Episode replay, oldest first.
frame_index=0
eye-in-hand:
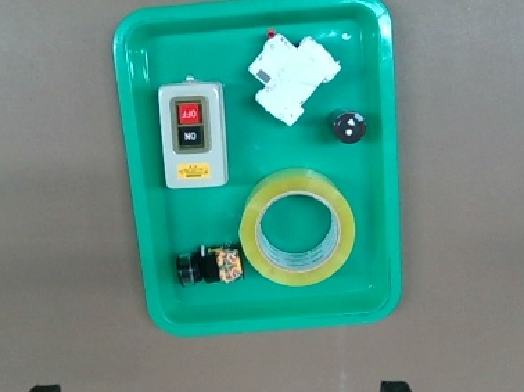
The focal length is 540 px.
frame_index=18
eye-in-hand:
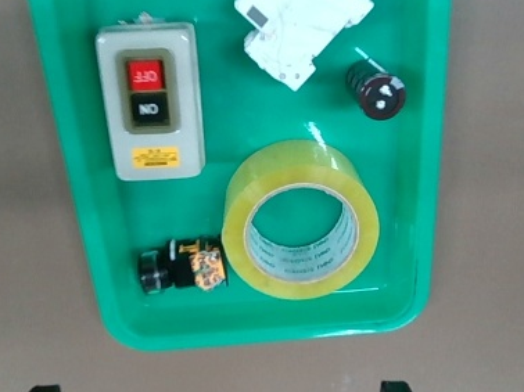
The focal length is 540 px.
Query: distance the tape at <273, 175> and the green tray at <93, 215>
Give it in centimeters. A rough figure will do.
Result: 13
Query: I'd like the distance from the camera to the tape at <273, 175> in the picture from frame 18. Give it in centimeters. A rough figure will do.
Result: 36
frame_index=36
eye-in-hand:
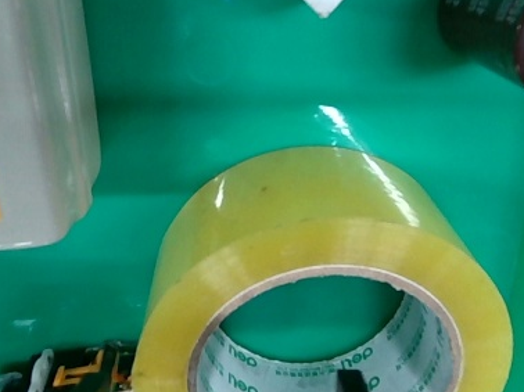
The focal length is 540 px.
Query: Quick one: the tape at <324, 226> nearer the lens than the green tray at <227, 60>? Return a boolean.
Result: True
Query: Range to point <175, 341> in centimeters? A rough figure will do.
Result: 15
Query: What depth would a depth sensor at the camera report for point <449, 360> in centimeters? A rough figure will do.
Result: 16
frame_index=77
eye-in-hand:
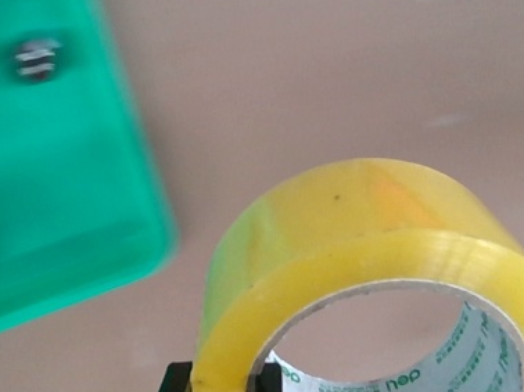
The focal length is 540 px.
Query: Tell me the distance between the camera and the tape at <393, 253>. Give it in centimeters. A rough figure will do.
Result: 13
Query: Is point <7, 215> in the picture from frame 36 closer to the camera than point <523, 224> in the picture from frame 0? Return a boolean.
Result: True
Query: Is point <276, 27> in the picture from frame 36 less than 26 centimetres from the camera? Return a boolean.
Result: True
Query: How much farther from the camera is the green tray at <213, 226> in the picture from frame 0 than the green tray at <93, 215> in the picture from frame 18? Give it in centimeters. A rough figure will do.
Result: 18
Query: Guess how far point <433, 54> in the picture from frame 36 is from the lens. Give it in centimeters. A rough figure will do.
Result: 16
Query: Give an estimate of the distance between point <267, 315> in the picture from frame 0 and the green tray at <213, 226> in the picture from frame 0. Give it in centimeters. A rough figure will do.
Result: 11
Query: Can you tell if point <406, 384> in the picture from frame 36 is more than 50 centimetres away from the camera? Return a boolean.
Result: False
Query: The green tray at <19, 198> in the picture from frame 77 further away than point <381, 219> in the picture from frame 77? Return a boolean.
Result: True
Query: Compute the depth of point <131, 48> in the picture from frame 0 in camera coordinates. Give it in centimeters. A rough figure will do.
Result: 51
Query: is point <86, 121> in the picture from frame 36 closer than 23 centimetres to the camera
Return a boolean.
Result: True
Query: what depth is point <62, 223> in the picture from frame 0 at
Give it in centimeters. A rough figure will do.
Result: 57
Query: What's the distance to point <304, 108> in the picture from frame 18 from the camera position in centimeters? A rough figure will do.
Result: 39
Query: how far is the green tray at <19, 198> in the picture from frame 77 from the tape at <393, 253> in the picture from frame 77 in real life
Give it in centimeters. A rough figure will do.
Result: 39
